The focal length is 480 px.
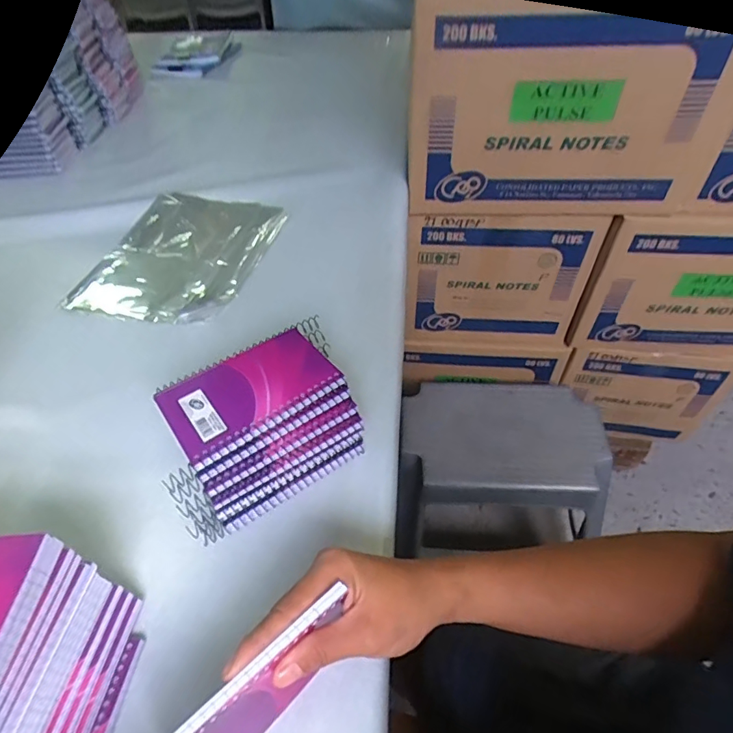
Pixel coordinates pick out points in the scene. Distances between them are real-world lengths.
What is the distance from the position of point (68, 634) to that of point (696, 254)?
0.925 m

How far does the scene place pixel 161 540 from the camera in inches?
14.58

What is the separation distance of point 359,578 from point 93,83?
1045mm

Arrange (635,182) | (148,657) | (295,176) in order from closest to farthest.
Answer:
(148,657), (635,182), (295,176)

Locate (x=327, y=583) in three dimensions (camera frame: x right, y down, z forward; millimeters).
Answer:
(-22, 124, 271)

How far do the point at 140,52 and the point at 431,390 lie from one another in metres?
1.335

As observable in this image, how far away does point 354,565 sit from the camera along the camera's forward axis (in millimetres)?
280

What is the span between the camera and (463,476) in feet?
2.789

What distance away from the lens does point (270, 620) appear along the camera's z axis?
10.05 inches

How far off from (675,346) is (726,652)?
31.29 inches

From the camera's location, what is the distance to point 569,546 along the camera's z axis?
32.1cm

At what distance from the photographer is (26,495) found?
405 millimetres

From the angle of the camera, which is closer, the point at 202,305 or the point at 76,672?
the point at 76,672

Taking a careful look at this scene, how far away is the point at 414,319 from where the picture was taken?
955 mm

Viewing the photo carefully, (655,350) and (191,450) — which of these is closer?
(191,450)

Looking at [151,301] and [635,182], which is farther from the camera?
[635,182]

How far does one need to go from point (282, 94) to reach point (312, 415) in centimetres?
120.4

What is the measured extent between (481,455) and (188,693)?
65.1cm

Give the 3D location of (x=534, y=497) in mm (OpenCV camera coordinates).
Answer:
(302, 235, 854)

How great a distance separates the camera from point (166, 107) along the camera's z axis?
3.933 ft

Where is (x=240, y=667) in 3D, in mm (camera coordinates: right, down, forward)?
(-64, 153, 242)

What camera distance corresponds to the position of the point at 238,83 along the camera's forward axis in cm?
126.9

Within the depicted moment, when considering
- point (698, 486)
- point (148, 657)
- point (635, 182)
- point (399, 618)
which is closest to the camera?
point (399, 618)
